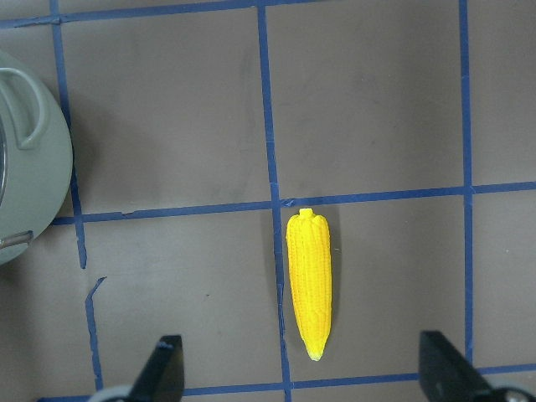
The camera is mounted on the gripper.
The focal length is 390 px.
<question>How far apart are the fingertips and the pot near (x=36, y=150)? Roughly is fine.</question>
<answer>About 34 centimeters straight-line.</answer>
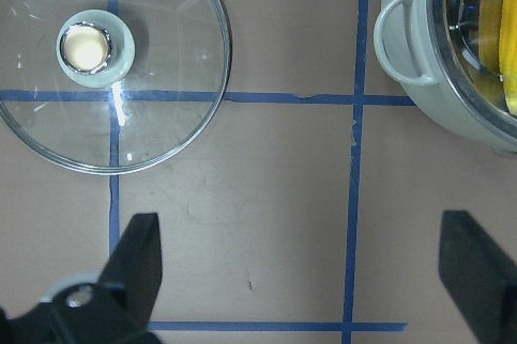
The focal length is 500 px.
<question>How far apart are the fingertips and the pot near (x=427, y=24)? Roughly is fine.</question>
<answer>About 24 centimeters straight-line.</answer>
